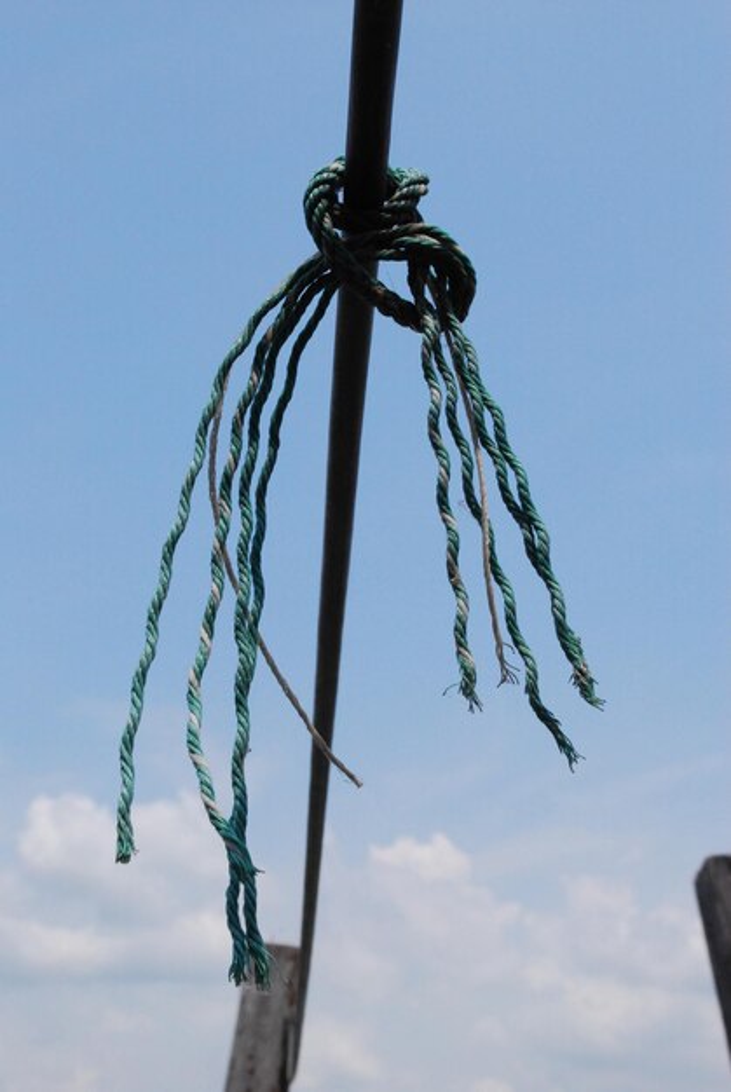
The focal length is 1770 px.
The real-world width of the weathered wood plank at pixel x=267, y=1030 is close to 0.09 m.
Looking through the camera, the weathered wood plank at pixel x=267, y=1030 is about 2.59 m away.
